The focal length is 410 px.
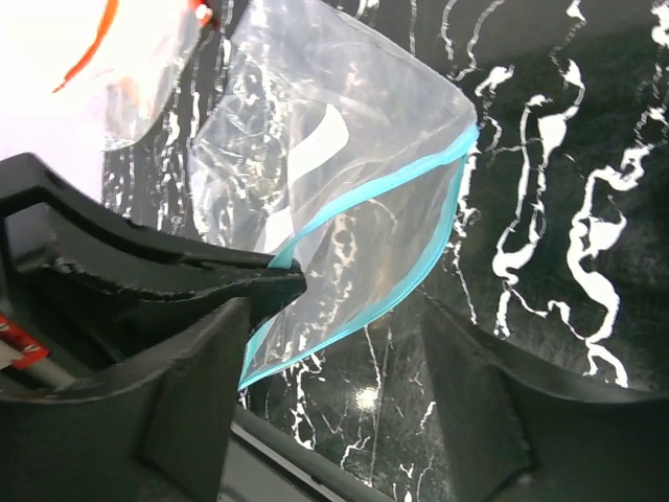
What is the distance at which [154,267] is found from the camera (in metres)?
0.138

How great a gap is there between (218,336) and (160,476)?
1.60 inches

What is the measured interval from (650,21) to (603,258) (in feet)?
0.376

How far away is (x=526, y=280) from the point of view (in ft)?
0.755

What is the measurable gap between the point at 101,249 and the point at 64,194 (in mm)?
19

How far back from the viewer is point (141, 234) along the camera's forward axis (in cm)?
14.4

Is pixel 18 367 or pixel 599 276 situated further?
pixel 599 276

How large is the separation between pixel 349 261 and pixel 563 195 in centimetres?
15.3

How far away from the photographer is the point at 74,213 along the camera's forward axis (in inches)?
4.75

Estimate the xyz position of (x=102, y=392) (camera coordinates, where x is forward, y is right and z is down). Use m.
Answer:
(0.067, -0.039, 0.023)

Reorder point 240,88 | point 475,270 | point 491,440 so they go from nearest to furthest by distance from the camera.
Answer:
point 491,440 < point 475,270 < point 240,88

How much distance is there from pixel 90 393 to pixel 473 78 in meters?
0.259

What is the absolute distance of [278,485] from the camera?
1.212 ft

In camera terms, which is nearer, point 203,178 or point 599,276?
point 599,276

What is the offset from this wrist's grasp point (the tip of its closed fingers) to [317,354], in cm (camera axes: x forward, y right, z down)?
(19.0, -1.6, 6.2)

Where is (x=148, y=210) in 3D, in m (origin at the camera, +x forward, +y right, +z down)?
(0.551, -0.257, -0.061)

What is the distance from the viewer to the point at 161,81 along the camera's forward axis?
1.680 ft

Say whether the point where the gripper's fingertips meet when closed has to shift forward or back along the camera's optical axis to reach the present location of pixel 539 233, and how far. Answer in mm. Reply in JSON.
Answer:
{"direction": "forward", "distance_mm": 76}

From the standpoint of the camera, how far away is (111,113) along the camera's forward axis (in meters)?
0.602

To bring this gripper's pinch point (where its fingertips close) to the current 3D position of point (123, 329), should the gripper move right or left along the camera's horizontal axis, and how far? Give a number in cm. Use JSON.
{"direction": "left", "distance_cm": 6.9}

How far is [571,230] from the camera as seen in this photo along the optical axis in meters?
0.215

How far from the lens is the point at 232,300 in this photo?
0.470 feet

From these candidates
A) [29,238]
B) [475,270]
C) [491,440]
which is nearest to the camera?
[491,440]

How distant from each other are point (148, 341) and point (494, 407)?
11.6 centimetres

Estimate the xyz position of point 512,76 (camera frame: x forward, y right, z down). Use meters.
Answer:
(0.236, 0.101, -0.104)

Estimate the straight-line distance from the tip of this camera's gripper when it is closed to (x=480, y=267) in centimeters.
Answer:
13.3
